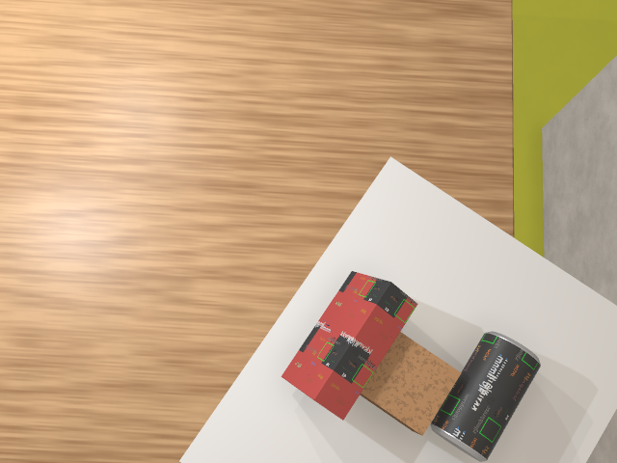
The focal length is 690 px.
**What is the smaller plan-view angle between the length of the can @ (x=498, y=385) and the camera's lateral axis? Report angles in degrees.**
57 degrees.

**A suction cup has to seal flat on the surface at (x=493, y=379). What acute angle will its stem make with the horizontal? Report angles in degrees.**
74 degrees.

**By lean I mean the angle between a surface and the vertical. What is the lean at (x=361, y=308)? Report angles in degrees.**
28 degrees.

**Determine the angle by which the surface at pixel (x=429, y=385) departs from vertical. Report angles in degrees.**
90 degrees.

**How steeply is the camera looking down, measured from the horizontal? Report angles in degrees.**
78 degrees.

